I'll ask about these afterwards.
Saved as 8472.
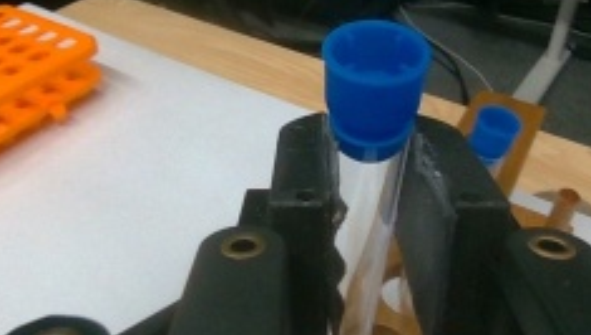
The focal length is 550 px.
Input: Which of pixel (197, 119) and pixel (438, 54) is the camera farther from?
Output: Pixel (438, 54)
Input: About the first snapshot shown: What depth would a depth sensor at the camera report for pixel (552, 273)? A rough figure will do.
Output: 64 millimeters
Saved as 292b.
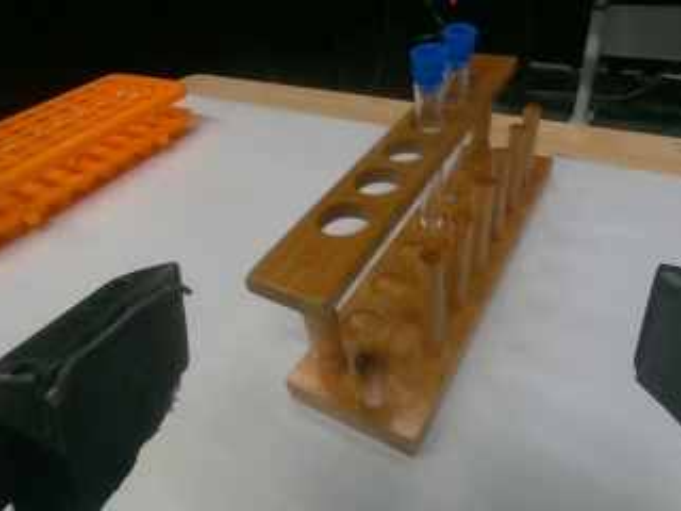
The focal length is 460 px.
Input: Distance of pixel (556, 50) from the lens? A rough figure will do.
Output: 1897 millimeters
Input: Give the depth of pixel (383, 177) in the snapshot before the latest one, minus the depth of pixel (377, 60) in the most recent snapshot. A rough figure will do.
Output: -1453 millimeters
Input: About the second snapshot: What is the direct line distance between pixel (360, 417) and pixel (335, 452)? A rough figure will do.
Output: 20 millimeters
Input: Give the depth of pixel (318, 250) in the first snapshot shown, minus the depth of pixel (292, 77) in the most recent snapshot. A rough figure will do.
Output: -1557 millimeters
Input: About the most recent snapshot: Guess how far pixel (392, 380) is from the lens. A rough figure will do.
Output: 210 millimeters
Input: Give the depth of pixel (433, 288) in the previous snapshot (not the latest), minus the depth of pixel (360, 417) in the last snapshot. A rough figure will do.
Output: -122 millimeters
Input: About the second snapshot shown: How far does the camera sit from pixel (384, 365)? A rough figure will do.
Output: 217 millimeters
